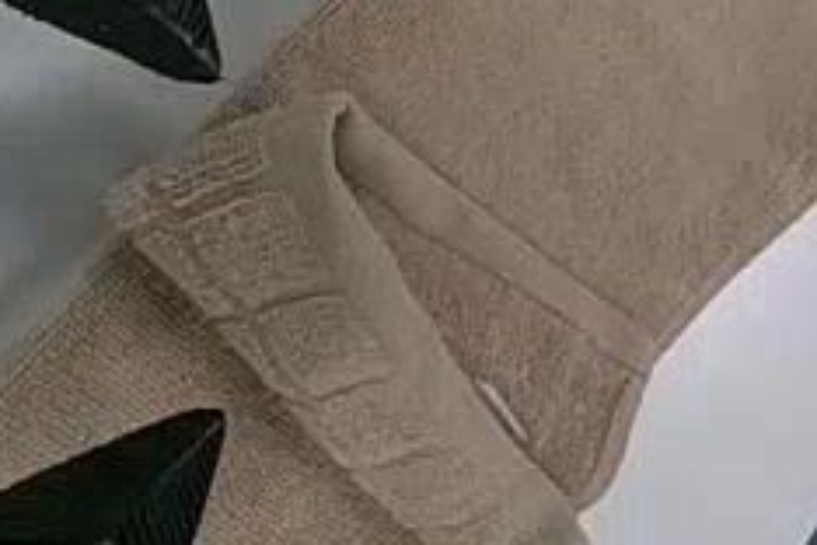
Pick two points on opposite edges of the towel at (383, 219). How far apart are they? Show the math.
Real size ≈ 16.3 cm
Edges: (234, 94), (630, 426)
Size in the image = √((630 − 234)² + (426 − 94)²) = 517 px
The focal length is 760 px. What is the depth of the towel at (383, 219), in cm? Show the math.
Depth = focal length × real size / size in the image = 760 × 16.3 / 517 = 24.0 cm
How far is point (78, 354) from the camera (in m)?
0.18
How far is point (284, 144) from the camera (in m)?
0.17
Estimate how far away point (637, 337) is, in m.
0.27
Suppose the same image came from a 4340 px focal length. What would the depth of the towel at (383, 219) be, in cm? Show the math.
Depth = focal length × real size / size in the image = 4340 × 16.3 / 517 = 136.8 cm
